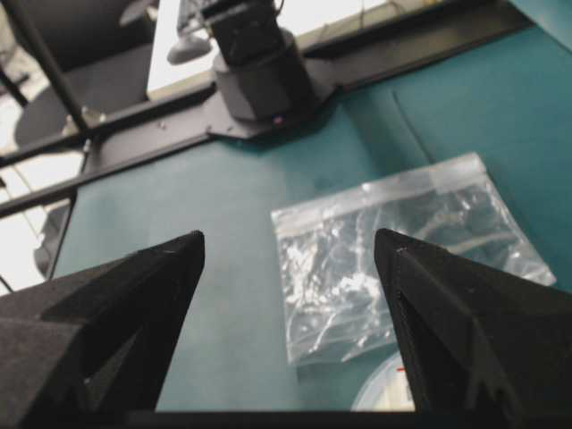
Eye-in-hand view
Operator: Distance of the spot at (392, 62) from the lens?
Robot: 82 cm
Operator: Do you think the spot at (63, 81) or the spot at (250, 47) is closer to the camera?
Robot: The spot at (250, 47)
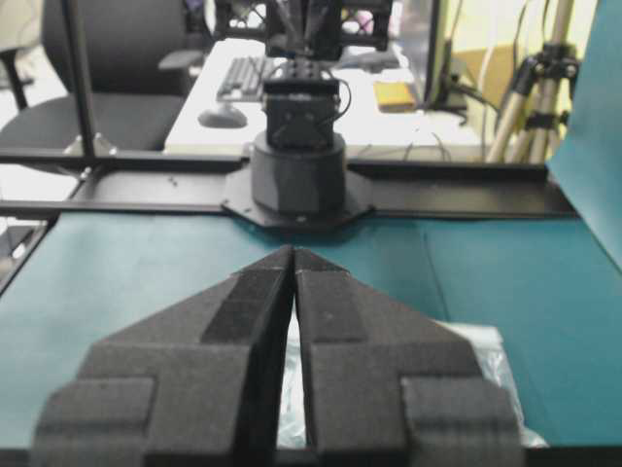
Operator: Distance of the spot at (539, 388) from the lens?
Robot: 56 cm
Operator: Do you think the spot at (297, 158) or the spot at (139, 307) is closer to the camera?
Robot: The spot at (139, 307)
